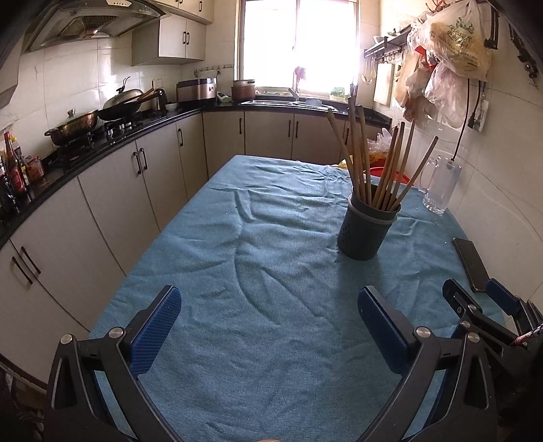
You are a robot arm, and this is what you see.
### is the surface at (202, 136) closer than 2200mm to the camera
Answer yes or no.
Yes

### What is the depth value of the surface at (413, 207)? Tell me briefly.
467mm, roughly.

### What's the distance from my viewpoint to the surface at (209, 250)? Answer in a sentence.
I'd say 321mm.

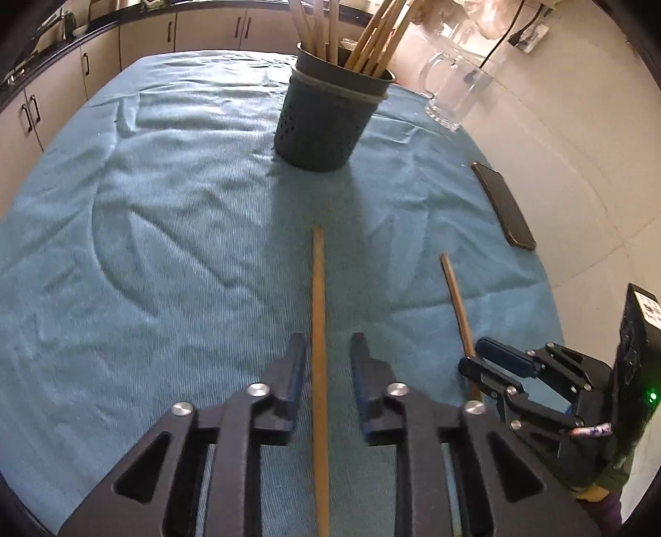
### is the surface at (248, 393) closer than 30mm to the camera
Answer yes or no.
No

### What is the depth value of the surface at (392, 441)? Tell me briefly.
68mm, roughly.

### What's the distance from my viewpoint to the surface at (438, 257)? Answer in a sentence.
I'd say 217mm.

